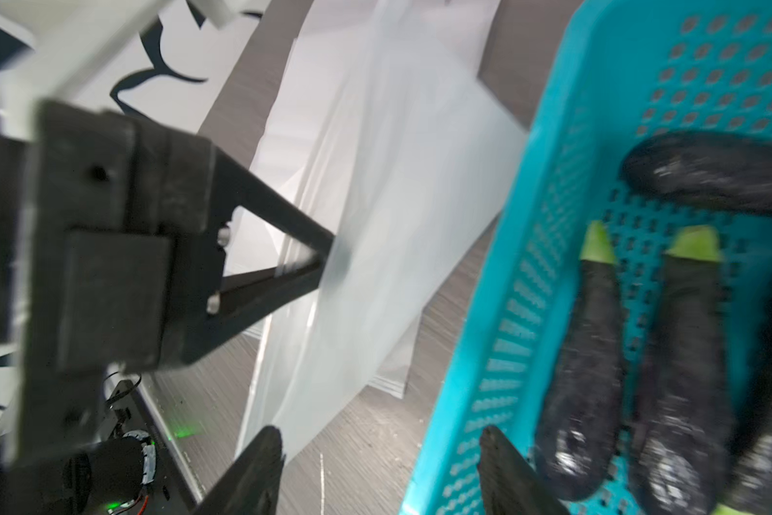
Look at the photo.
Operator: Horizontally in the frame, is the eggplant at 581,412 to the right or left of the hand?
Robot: right
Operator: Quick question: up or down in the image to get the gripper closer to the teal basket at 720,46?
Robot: up
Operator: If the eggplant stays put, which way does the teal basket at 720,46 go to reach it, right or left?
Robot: left
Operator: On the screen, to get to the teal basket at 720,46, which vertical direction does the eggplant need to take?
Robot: up
